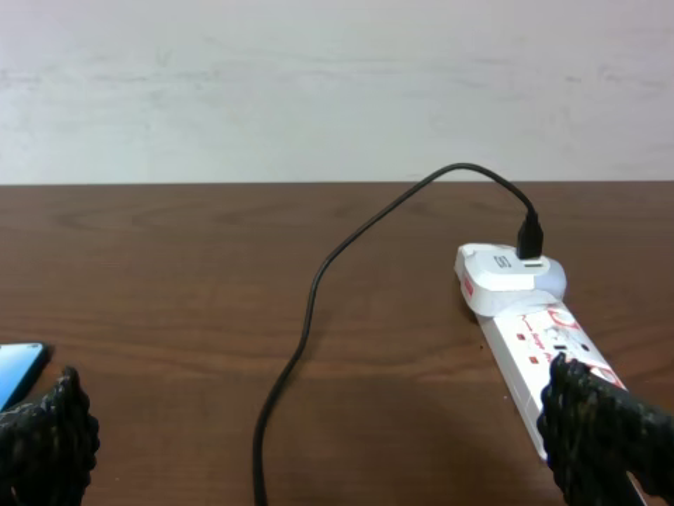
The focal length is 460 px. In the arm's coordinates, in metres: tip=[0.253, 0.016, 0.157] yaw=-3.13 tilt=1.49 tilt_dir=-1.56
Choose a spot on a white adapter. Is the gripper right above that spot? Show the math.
White adapter: at (513, 287)
Going straight down, the gripper lands: below the image
Gap right in the image ≈ 0.141 m
Gap up in the image ≈ 0.201 m
Image right, in the arm's axes = (cos(yaw), sin(yaw)) = (cos(-3.13), sin(-3.13)) = (-1.000, -0.012)
Image up, in the arm's axes = (-sin(yaw), cos(yaw)) = (0.012, -1.000)
Move = gap right × image right + gap up × image up = 0.141 × (-1.000, -0.012) + 0.201 × (0.012, -1.000) = (-0.139, -0.203) m
Goal = tip + move = (0.253, 0.016) + (-0.139, -0.203) = (0.114, -0.187) m
Length of the move = √((-0.139)² + (-0.203)²) = 0.246 m
Lined up (within 0.02 m)? 0.246 ≥ 0.02, so no
